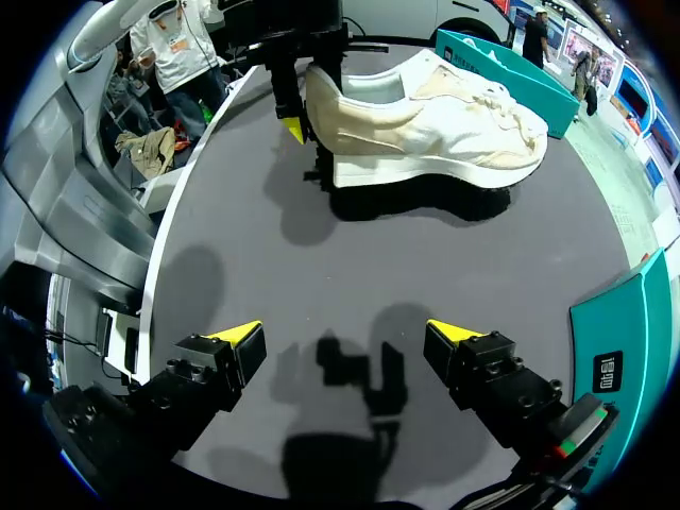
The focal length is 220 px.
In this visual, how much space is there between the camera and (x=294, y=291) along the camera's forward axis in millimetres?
241

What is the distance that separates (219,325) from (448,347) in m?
0.250

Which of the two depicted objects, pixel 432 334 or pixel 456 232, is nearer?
pixel 432 334

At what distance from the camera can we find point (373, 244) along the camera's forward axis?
258 millimetres

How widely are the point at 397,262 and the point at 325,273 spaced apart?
81mm

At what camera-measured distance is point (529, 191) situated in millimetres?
277

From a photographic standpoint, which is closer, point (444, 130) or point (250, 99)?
point (444, 130)

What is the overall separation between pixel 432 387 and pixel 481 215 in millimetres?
224

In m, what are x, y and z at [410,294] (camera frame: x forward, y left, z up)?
(0.229, -0.070, -0.054)

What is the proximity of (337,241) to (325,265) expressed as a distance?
0.032m

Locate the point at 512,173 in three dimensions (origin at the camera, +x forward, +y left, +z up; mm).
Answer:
(187, -183, 77)

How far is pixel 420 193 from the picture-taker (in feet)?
0.934

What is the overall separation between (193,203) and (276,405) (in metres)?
0.333

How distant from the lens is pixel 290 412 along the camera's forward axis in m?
0.181

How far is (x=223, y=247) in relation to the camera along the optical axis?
27.5cm

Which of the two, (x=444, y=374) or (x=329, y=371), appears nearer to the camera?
(x=444, y=374)

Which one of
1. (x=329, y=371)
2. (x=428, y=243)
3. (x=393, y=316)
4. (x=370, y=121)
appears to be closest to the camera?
(x=370, y=121)

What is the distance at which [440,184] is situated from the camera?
29.0cm

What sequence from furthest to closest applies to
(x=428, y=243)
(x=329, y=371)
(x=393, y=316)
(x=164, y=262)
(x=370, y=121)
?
(x=164, y=262) → (x=428, y=243) → (x=393, y=316) → (x=329, y=371) → (x=370, y=121)

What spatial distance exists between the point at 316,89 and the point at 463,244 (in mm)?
233

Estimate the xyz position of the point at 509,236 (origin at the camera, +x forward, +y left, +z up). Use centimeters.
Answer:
(24.7, -22.3, 1.1)

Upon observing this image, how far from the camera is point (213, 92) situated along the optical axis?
0.836 metres

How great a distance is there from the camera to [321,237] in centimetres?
26.8
